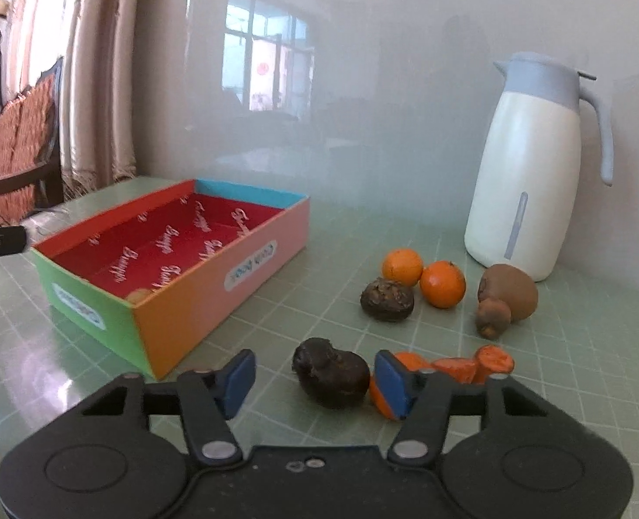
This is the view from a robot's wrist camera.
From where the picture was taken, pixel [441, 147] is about 439 mm away.
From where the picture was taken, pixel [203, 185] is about 397 mm away.
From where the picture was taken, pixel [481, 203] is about 349 mm away.
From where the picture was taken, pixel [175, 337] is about 187 mm away.
